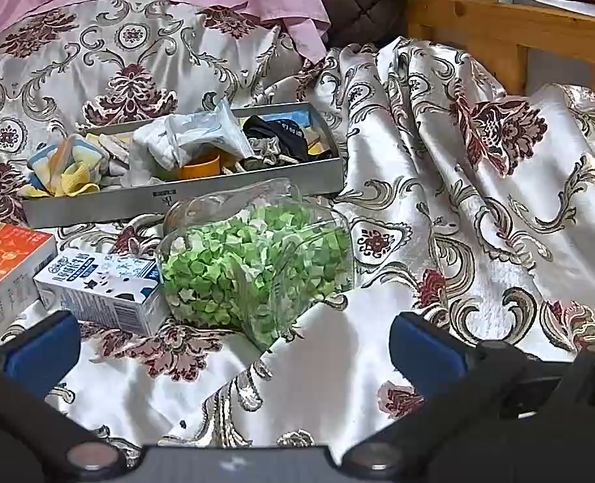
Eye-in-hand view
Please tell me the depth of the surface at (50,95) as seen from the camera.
The distance from the camera to the surface at (50,95) is 664 mm.
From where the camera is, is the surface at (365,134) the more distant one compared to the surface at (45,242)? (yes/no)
Yes
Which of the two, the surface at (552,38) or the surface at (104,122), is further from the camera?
From the camera's viewpoint, the farther of the surface at (552,38) and the surface at (104,122) is the surface at (104,122).
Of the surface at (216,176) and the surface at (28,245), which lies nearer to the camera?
Of the surface at (216,176) and the surface at (28,245), the shallower in depth is the surface at (28,245).
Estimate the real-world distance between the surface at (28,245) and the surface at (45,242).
In the real scene, the surface at (28,245) and the surface at (45,242) are separated by 16 mm, point to point.
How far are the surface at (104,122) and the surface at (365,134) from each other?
The direct distance between the surface at (104,122) and the surface at (365,134) works out to 407 mm.
